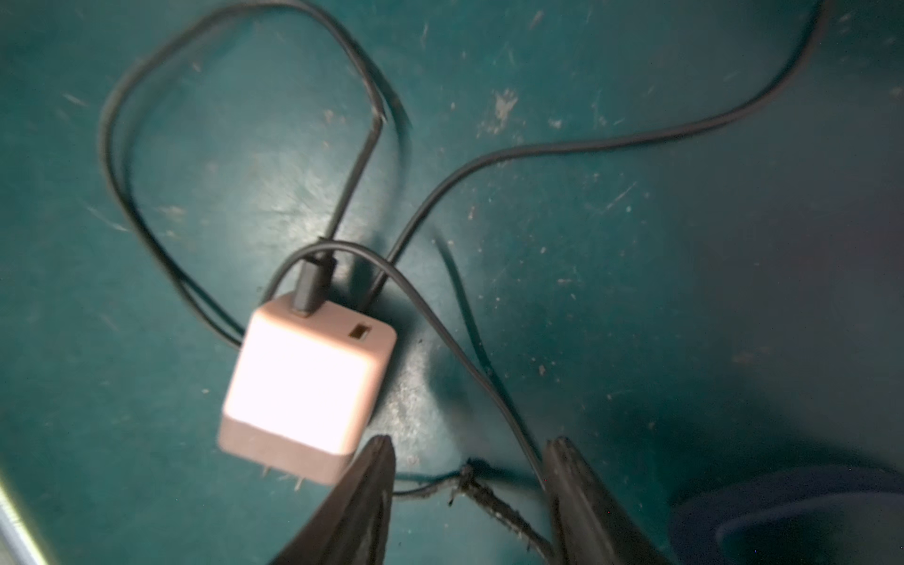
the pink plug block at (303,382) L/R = left
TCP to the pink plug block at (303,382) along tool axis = 0.9 cm
